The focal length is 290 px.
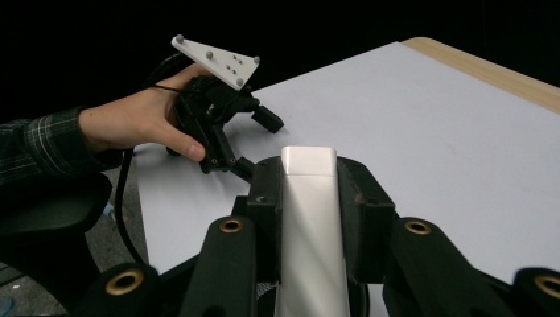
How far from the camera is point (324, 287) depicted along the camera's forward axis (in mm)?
80

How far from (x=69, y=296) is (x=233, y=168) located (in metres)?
0.319

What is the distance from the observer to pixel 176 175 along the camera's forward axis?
36.1 cm

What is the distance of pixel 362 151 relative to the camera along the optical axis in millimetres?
352

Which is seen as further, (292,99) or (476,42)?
(476,42)

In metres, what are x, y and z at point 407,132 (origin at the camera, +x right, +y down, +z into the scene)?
(0.164, -0.033, 0.366)

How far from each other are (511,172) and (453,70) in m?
0.222

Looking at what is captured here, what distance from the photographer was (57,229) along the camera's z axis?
0.296 metres

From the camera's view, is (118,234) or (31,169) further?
(118,234)

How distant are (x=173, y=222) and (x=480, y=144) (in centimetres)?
36.3

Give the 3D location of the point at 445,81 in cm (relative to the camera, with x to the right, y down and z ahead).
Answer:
(25.6, -11.9, 44.0)

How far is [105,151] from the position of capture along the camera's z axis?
12.78 inches

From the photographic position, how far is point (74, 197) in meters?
0.321

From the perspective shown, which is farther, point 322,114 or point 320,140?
point 322,114

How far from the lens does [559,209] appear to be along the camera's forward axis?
0.268 meters

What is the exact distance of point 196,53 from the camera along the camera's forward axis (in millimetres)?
262

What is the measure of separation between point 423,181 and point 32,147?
0.409m

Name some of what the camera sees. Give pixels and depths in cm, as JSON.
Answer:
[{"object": "flat white bar", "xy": [311, 218], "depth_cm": 8.9}]
